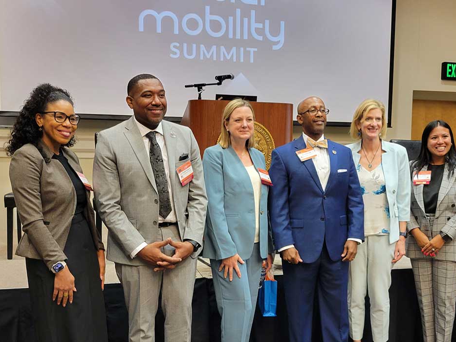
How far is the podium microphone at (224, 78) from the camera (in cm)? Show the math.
Opposite edges: (215, 79), (234, 76)
Actual span parallel to the image plane ≈ 14.7 cm
Span in pixels = √((234 - 215)² + (79 - 76)²) = 19 px
Focal length ≈ 440 px
Depth = focal length · actual span / span in pixels = 440 · 14.7 / 19 = 340.4 cm
